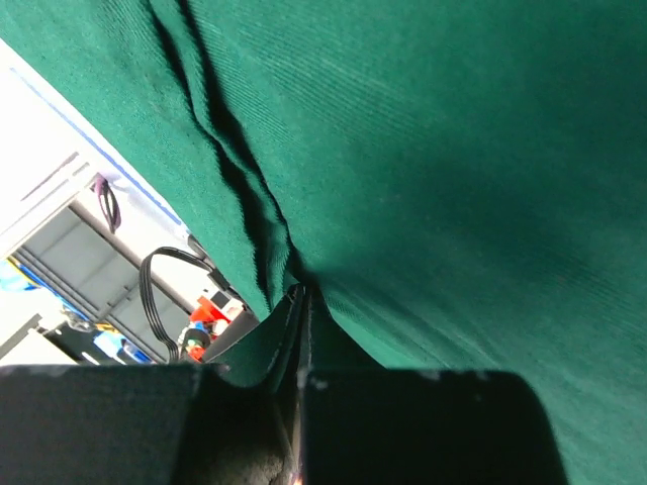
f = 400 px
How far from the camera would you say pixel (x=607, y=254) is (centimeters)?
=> about 5.1 cm
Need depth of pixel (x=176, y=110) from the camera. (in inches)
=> about 3.7 in
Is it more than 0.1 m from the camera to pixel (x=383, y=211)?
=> no
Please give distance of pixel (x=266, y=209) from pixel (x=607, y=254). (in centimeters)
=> about 8.5 cm
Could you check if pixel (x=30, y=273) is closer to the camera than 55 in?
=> no
